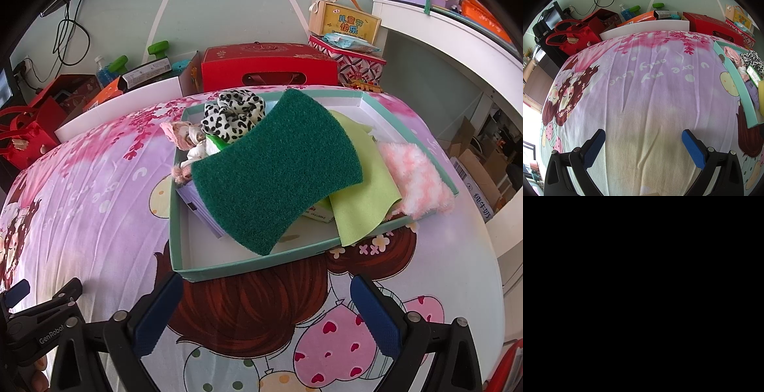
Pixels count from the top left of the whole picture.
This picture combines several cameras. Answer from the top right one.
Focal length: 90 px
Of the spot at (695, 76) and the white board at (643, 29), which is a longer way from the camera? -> The white board at (643, 29)
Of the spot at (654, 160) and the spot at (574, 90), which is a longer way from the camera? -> The spot at (574, 90)
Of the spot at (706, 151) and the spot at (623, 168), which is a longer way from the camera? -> The spot at (623, 168)
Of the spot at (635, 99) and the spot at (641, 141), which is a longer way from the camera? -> The spot at (635, 99)
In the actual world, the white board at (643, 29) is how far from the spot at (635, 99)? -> Approximately 33.3 centimeters
